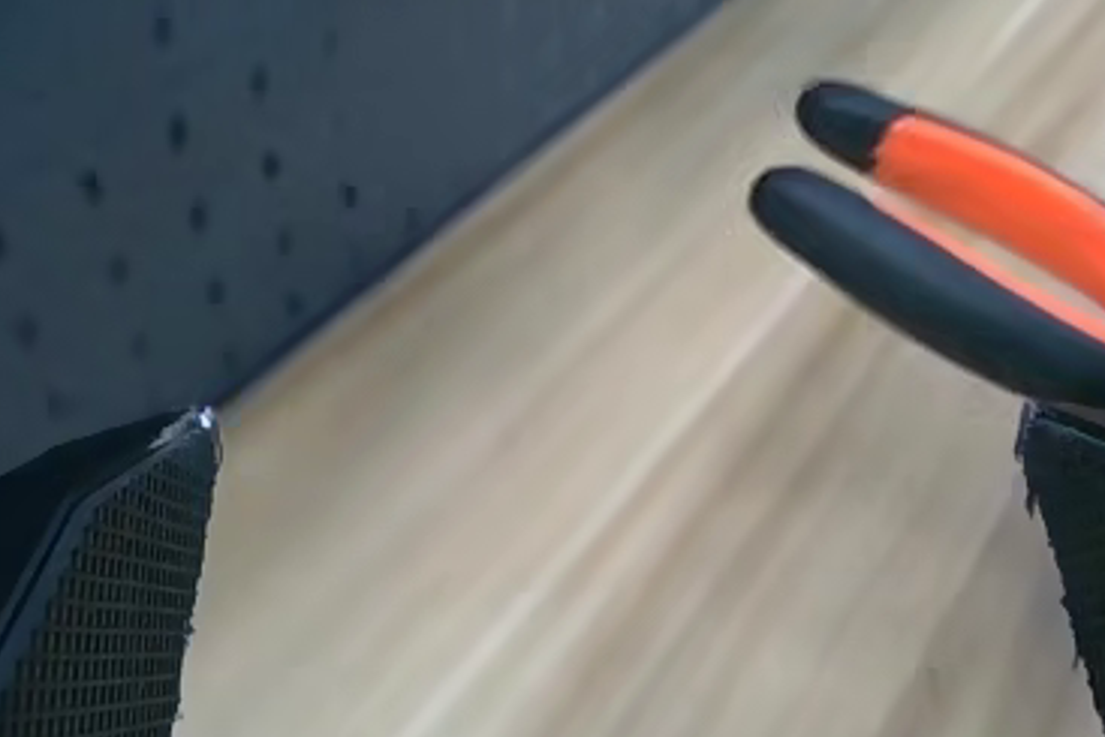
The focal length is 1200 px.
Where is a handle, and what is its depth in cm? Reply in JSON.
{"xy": [968, 178], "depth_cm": 23.0}
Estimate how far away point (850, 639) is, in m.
0.268
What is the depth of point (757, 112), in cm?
40.8
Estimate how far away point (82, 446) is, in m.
0.089
